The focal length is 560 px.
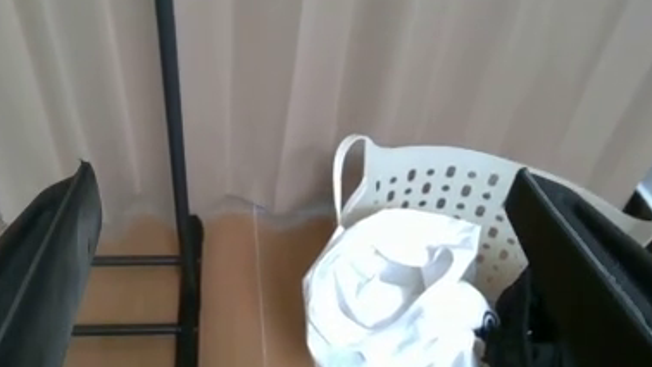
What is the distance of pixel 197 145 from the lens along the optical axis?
3.537ft

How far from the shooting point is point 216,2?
3.070 feet

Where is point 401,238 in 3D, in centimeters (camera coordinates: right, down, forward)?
(9.9, 7.5, 76.9)

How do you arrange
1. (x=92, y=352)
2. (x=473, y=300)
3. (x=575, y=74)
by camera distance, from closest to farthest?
(x=473, y=300) → (x=92, y=352) → (x=575, y=74)

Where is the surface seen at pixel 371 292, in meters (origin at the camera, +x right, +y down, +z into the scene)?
(0.056, 0.135, 0.701)

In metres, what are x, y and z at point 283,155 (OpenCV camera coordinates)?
(-0.084, -0.053, 1.107)

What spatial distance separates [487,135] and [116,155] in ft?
2.431

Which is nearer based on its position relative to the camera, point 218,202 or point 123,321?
point 123,321

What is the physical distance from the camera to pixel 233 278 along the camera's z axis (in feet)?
3.630

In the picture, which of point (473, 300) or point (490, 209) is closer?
point (473, 300)

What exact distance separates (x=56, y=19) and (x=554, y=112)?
3.008 ft

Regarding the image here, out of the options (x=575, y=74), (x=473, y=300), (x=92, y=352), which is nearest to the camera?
(x=473, y=300)

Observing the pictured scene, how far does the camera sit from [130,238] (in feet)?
3.800

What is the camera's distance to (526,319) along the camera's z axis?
64.2cm

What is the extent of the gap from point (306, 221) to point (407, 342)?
2.110 ft

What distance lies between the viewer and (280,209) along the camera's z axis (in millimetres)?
1205

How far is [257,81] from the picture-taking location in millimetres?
1037

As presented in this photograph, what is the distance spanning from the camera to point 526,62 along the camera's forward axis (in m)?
1.068

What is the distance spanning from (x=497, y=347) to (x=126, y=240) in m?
0.800

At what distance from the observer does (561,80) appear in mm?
1102

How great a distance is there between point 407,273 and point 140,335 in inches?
20.37

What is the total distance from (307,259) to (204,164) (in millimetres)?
289

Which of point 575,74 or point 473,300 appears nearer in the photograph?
point 473,300
